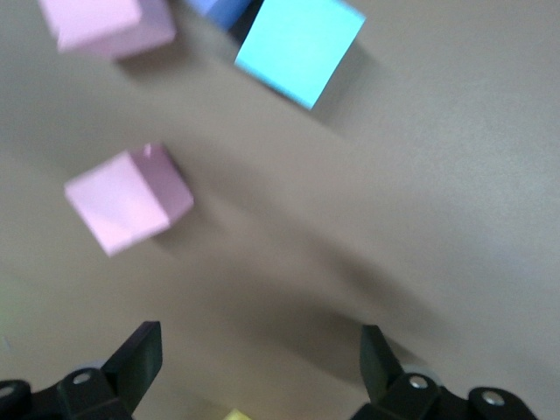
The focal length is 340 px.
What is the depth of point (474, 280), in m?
0.318
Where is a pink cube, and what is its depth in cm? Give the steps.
Position in the image: (129, 199)
Edges: (85, 223), (178, 172)
Size in pixels = √((178 - 85)² + (223 - 172)²) = 106 px
True size ≈ 8.3 cm
Depth = focal length · true size / size in pixels = 340 · 8.3 / 106 = 26.6 cm
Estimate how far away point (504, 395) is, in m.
0.095
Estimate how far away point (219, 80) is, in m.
0.278
